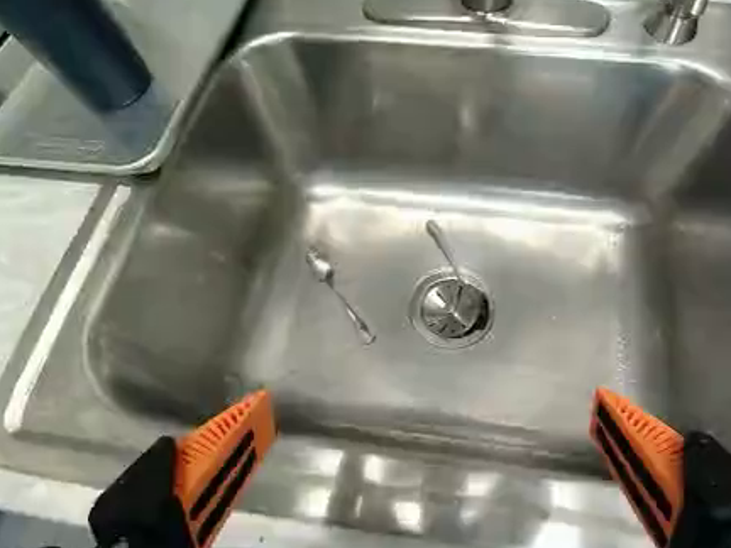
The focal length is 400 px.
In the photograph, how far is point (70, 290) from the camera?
1.170ft

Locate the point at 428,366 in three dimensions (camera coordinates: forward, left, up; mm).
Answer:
(359, -58, -84)

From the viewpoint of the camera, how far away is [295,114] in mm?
538

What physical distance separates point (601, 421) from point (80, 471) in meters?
0.323

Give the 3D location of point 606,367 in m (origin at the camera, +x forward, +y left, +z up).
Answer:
(0.336, -0.220, -0.085)

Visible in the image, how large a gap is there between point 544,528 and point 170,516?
0.208 m

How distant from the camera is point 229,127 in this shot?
1.567 ft

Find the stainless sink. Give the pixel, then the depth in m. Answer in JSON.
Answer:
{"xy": [464, 88], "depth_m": 0.464}

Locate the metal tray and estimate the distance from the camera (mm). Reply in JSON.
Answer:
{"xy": [41, 122], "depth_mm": 452}

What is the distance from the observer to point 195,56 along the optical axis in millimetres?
470

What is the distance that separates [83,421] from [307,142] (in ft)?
1.302

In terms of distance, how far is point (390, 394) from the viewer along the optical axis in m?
0.354

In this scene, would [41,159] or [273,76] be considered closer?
[41,159]

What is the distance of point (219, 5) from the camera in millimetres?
504

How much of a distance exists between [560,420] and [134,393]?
34.0 centimetres

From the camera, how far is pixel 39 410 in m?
0.312

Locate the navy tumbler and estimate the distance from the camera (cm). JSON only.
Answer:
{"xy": [41, 12], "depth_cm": 36.7}

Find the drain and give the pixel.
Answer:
(450, 308)

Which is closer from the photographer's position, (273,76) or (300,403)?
(300,403)

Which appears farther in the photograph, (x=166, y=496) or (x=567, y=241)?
(x=567, y=241)

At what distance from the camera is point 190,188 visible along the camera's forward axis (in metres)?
0.433
